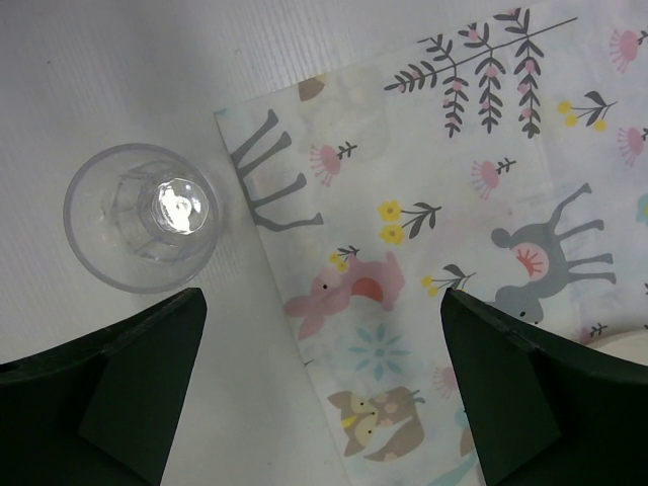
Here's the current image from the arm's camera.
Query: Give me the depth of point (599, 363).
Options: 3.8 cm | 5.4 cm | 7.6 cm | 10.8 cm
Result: 7.6 cm
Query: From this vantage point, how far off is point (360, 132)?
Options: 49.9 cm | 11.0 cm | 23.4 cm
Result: 23.4 cm
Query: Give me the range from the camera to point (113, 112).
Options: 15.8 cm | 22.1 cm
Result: 22.1 cm
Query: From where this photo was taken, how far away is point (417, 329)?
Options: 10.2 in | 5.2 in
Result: 10.2 in
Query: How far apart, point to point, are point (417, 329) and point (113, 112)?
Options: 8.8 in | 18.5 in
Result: 8.8 in
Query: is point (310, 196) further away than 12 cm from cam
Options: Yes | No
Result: Yes
